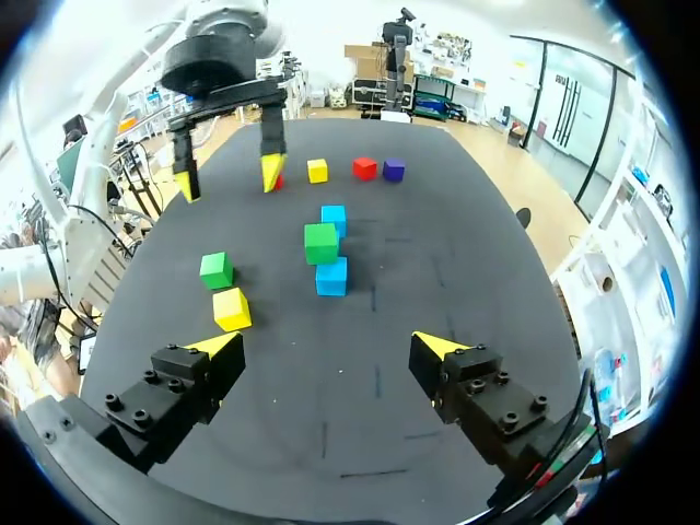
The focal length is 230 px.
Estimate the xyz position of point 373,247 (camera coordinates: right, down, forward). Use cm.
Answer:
(5.0, -0.8, 28.9)

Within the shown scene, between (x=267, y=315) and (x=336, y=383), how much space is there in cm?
9.9

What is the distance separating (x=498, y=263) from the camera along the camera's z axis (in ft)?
0.881

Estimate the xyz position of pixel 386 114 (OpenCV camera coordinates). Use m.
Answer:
(0.592, -1.575, 2.216)

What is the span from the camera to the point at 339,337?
21.4cm

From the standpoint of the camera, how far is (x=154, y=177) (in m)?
2.157

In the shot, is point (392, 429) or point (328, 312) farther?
point (328, 312)

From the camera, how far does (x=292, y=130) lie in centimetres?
57.6

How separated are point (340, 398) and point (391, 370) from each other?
0.053m

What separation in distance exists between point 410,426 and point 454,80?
5.366 m

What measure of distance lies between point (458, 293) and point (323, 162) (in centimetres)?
29.5

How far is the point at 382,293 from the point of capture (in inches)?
9.66

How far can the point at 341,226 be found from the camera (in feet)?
0.935

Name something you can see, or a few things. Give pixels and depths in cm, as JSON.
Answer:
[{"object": "purple cube", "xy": [394, 168], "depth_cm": 37.3}]

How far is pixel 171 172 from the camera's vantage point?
2.171 meters

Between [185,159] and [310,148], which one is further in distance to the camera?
[310,148]

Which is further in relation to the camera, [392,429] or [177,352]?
[392,429]

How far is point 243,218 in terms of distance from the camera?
33.0 cm
